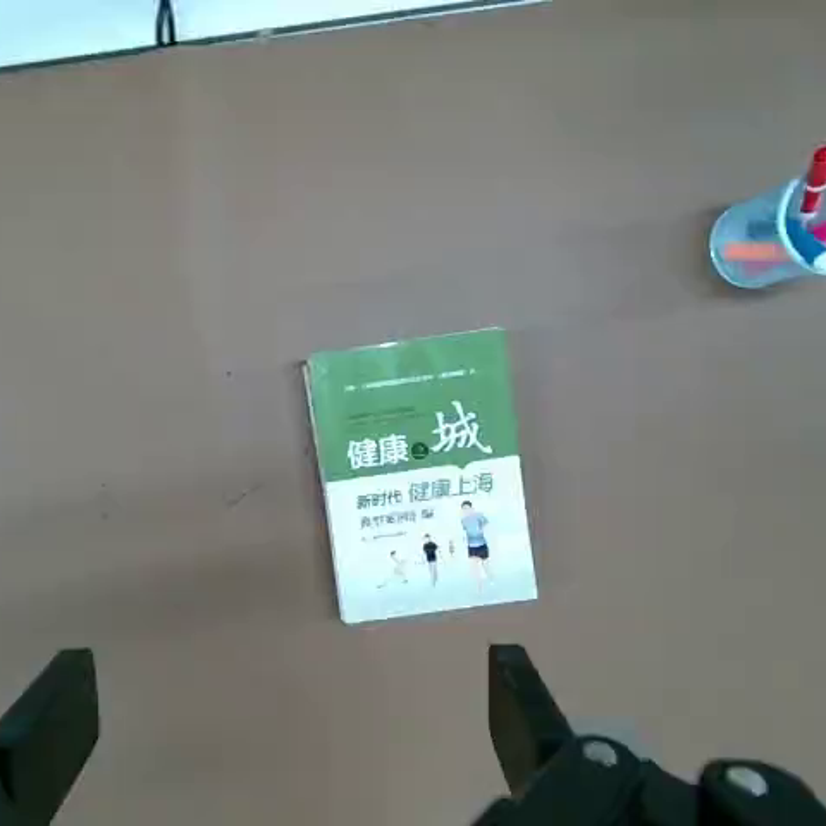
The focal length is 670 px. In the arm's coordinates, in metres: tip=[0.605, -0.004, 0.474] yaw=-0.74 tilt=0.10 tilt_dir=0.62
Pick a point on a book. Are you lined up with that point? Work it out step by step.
Book: at (413, 417)
Spot straight below the gripper: (316, 467)
Offset right in the image ~ 0.085 m
Offset up in the image ~ 0.046 m
Image right, in the arm's axes = (cos(yaw), sin(yaw)) = (cos(-0.74), sin(-0.74)) = (0.738, -0.674)
Image up, in the arm's axes = (-sin(yaw), cos(yaw)) = (0.674, 0.738)
Move = offset right * image right + offset up * image up = 0.085 * (0.738, -0.674) + 0.046 * (0.674, 0.738) = (0.094, -0.023) m
New position = tip + move = (0.605, -0.004) + (0.094, -0.023) = (0.699, -0.027) m
Distance to move = sqrt(0.094**2 + (-0.023)**2) = 0.097 m
Lined up (within 0.02 m)? 0.097 >= 0.02, so no
